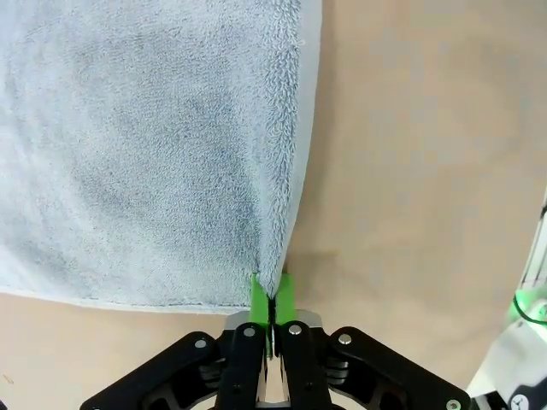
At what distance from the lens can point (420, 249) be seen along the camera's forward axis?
0.150m

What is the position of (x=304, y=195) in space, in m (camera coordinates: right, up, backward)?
(0.014, 0.007, -0.141)

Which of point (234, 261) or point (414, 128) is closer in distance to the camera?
point (414, 128)

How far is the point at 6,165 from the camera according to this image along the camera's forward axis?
0.137 metres

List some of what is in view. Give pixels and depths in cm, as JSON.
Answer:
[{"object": "towel", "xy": [155, 154], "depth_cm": 13.5}]

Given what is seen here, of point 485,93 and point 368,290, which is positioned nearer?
point 485,93

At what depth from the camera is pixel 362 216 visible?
0.473 ft

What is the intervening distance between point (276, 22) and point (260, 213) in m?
0.083

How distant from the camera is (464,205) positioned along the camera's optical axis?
0.140 metres

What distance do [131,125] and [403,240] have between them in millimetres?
145

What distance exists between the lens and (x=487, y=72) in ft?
0.378

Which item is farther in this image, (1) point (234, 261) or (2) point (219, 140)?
(1) point (234, 261)

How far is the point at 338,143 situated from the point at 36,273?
20.6 cm

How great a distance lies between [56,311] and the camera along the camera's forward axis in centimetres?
17.6

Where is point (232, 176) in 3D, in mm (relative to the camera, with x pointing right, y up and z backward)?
(-18, 15, -137)

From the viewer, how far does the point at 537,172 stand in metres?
0.131

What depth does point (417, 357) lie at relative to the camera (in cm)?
18.0
